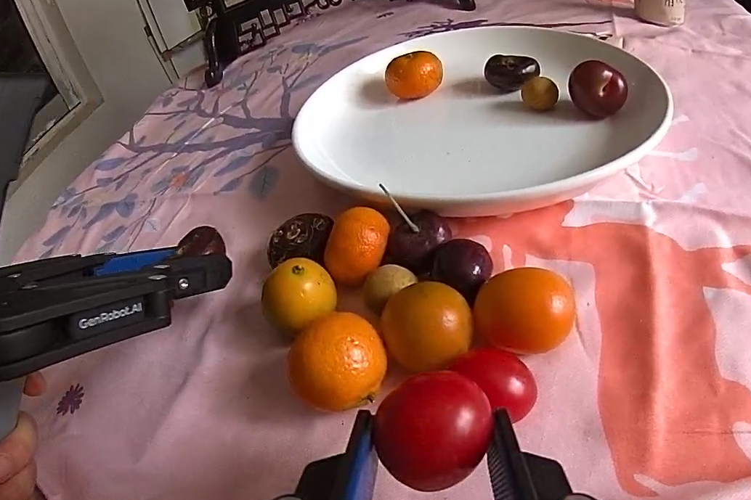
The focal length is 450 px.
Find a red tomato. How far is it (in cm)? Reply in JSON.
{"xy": [435, 424], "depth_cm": 10.3}
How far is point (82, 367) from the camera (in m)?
0.225
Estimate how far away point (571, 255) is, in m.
0.211
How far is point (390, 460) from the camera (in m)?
0.106
